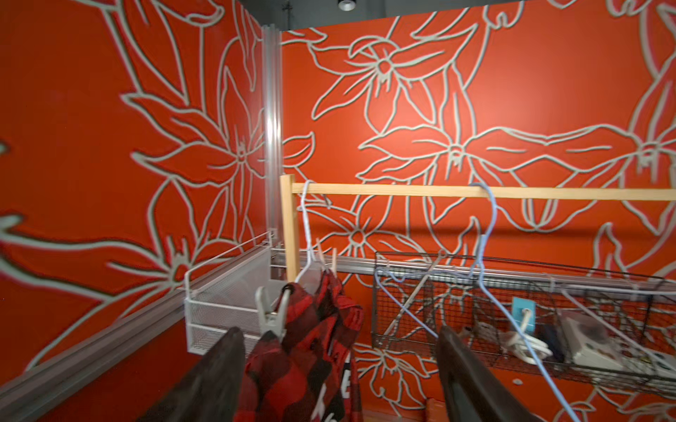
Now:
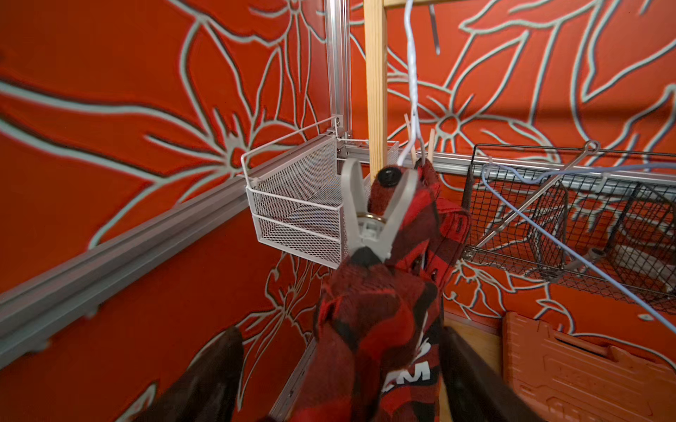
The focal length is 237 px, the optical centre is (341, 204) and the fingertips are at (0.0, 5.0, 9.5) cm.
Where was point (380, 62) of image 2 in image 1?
[291, 213]
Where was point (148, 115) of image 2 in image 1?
[114, 246]
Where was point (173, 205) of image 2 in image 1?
[114, 320]
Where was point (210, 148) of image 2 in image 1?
[158, 267]
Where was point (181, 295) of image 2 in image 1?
out of view
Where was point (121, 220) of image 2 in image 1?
[64, 339]
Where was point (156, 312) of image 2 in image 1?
out of view
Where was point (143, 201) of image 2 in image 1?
[90, 319]
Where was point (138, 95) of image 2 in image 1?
[110, 233]
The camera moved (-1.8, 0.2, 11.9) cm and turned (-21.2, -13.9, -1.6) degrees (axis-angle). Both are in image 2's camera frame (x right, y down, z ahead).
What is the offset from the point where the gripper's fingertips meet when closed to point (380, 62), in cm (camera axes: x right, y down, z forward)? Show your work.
Match in image 1: (291, 213)
Lens distortion: small, but non-square pixels can throw off triangulation
Depth by eye ≈ 19.4 cm
Right of the camera ≈ 3.2 cm
Down from the camera ≈ -10.9 cm
Offset = (right, down, depth) − fingertips = (3.2, -10.9, 19.4) − (0.0, 5.0, 9.5) = (3.2, -15.9, 9.9) cm
Between the fingers? no
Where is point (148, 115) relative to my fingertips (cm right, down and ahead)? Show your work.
Match in image 1: (114, 246)
Lens distortion: small
Corrected for the turn = (114, 246) rotated by (21.2, 13.9, 1.6) degrees = (204, 153)
Disparity in x = 204 − 148 = 56 px
Pixels from centre = 204 − 341 = -137 px
Depth = (focal length × move right − pixels from centre × move ahead) / disparity = (237 × (-1.8) − (-137) × 11.9) / 56 = (-426.6 − (-1630.3)) / 56 = 1203.7 / 56 = 21.5 cm
Right of the camera ≈ -17.6 cm
Down from the camera ≈ -7.5 cm
Offset = (right, down, depth) − fingertips = (-17.6, -7.5, 21.5) − (0.0, 5.0, 9.5) = (-17.6, -12.5, 12.0) cm
Between the fingers? no
